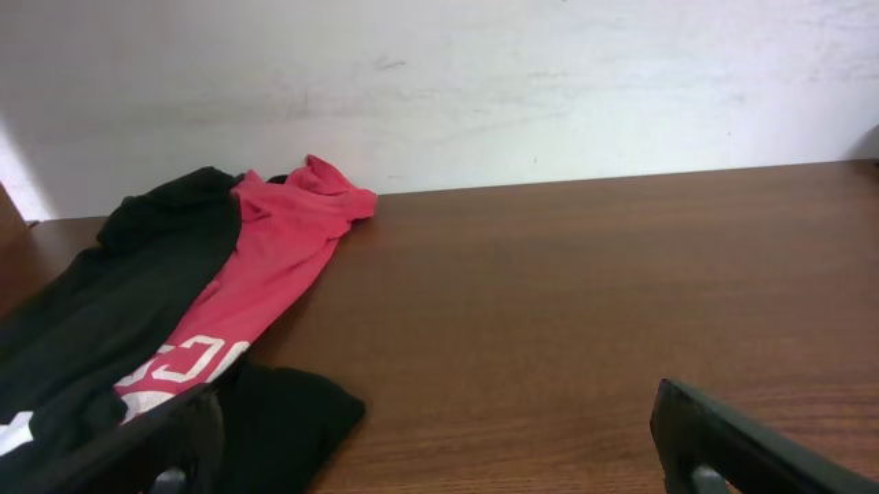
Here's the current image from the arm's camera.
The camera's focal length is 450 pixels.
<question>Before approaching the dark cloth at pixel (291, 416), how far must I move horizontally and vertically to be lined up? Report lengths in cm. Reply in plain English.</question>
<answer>Move the gripper 9.4 centimetres left and 14.8 centimetres down.</answer>
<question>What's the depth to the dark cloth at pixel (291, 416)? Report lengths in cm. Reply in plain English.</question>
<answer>Roughly 28.2 centimetres from the viewpoint.</answer>
